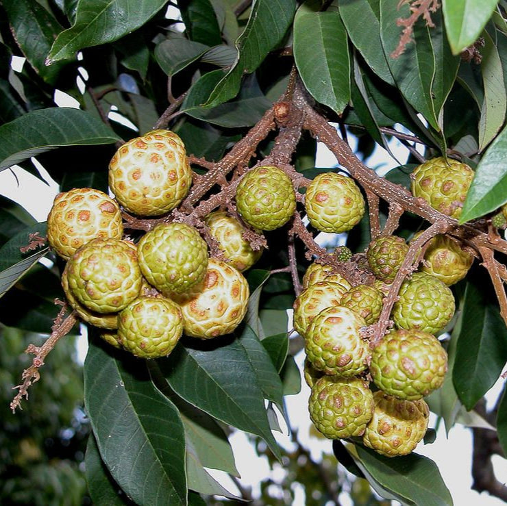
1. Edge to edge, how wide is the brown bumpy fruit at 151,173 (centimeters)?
about 2.5 cm
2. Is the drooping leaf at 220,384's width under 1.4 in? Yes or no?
yes
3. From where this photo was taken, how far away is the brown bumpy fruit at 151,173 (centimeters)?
about 31.8 cm
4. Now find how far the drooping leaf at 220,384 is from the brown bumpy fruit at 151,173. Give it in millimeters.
about 77 mm
